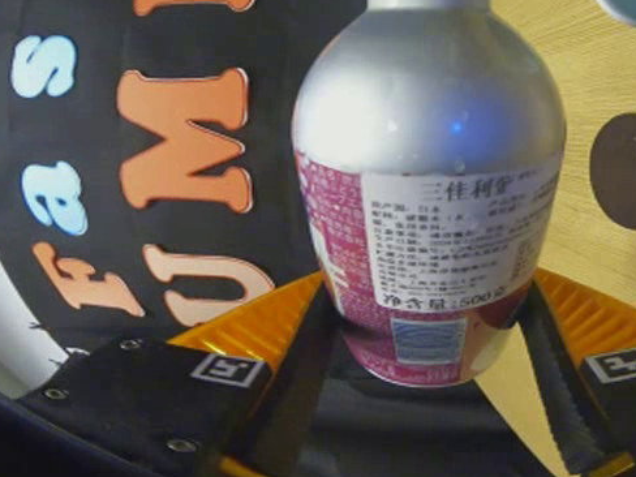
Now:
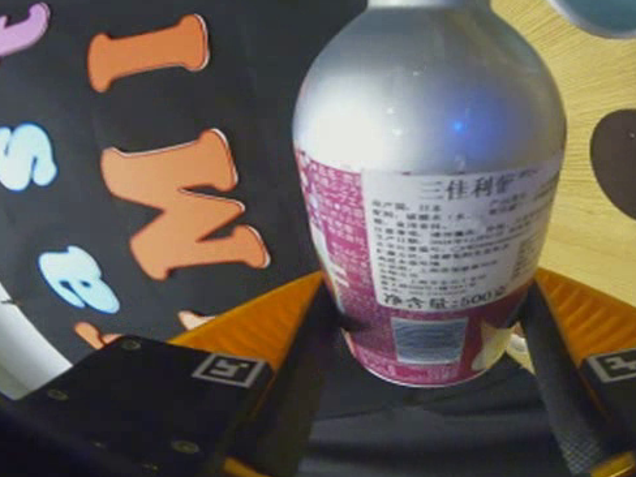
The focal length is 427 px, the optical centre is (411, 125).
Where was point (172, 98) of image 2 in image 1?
[208, 33]
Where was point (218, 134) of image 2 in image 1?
[240, 74]
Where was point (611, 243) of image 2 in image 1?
[599, 247]
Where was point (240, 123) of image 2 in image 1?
[265, 67]
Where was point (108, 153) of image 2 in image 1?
[129, 74]
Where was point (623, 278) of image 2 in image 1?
[592, 281]
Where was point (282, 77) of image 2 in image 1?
[312, 35]
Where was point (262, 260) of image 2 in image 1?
[245, 204]
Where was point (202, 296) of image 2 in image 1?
[175, 232]
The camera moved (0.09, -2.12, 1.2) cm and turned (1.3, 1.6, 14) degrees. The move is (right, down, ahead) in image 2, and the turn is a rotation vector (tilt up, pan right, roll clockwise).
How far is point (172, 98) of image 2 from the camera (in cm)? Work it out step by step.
In image 1: (208, 33)
Lens distortion: too large to triangulate
Depth by eye ≈ 55.8 cm
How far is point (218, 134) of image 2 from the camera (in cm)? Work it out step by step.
In image 1: (240, 74)
Lens distortion: too large to triangulate
Depth by eye ≈ 58.1 cm
